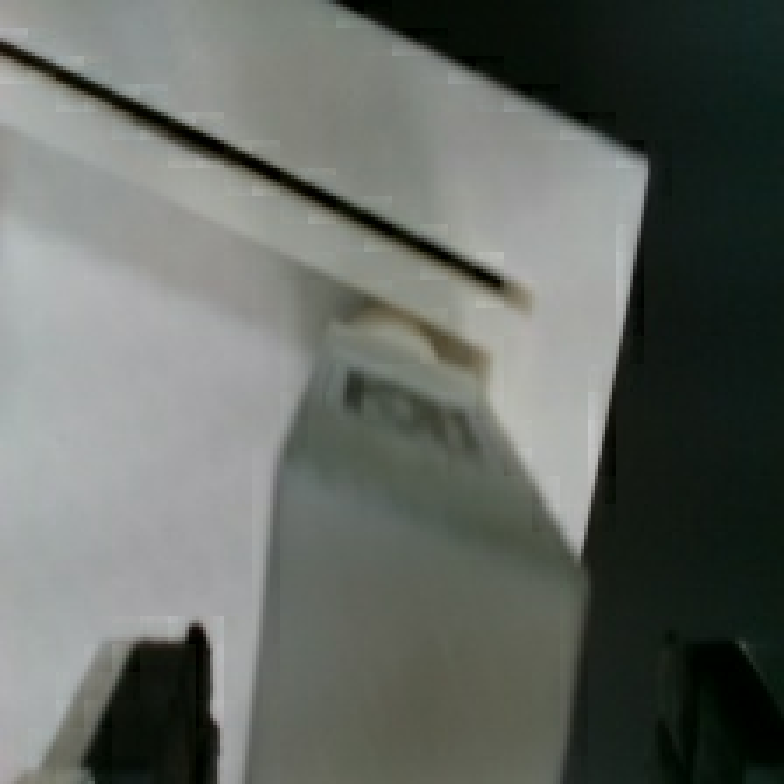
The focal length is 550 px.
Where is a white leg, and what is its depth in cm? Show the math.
Pixel: (421, 526)
Edges: (270, 538), (583, 569)
Span in pixels = √((583 − 270)² + (569 − 538)²) = 315 px
Real span ≈ 3.5 cm
Depth = focal length × real span ÷ span in pixels = 550 × 3.5 ÷ 315 = 6.1 cm
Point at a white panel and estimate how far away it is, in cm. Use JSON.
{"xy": [211, 386], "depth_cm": 14.3}
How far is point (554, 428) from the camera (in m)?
0.123
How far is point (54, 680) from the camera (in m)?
0.149
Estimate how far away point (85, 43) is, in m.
0.111
